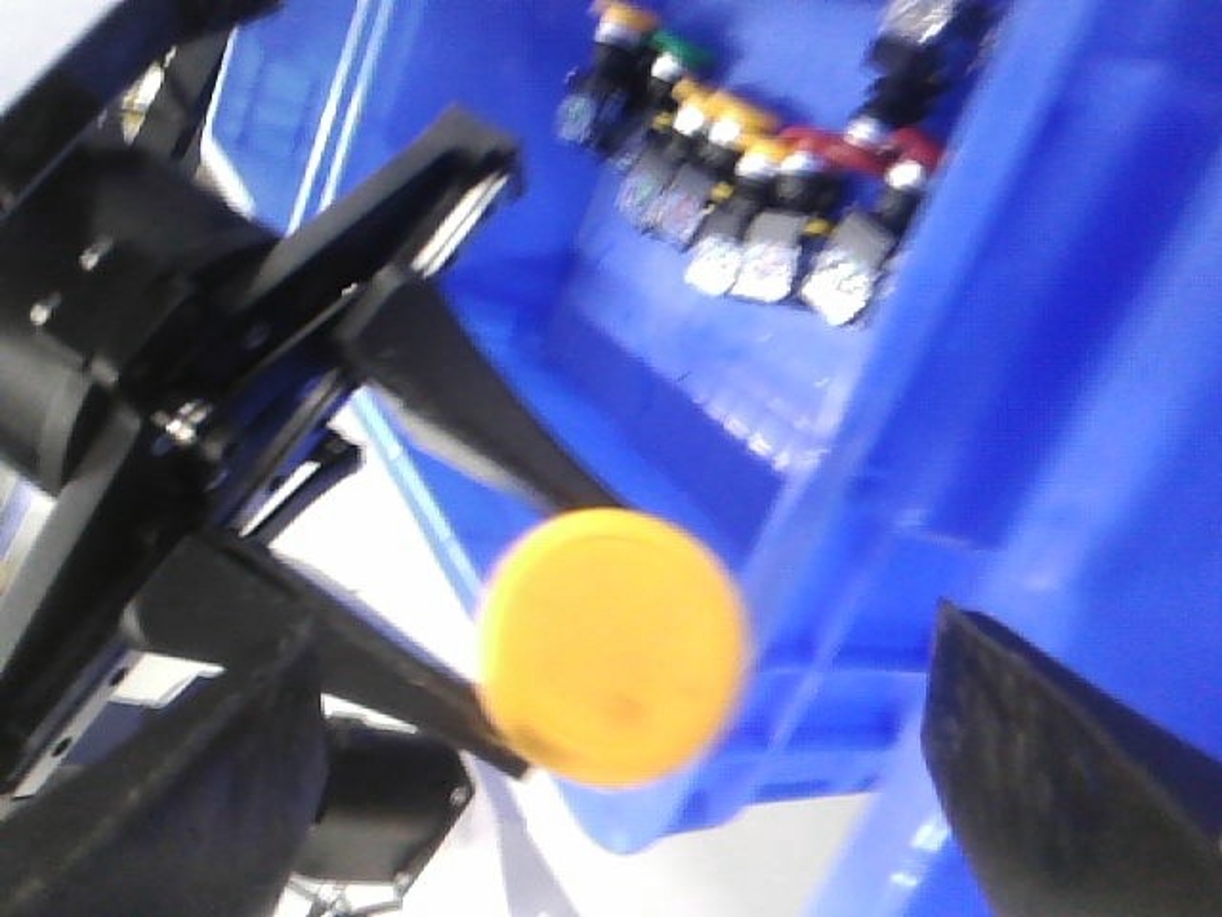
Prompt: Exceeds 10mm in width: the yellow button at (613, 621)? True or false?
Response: True

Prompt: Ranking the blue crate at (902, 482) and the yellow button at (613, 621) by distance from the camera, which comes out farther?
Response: The blue crate

